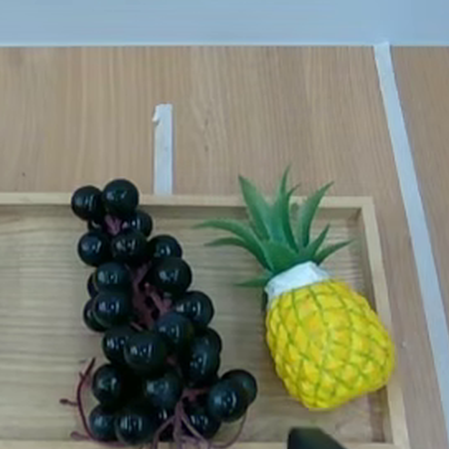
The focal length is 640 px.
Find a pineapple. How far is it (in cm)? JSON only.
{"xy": [332, 350], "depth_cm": 31.0}
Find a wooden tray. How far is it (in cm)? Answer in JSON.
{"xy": [9, 345], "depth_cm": 37.0}
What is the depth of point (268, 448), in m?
0.33
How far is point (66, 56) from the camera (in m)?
0.48
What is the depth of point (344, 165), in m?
0.43
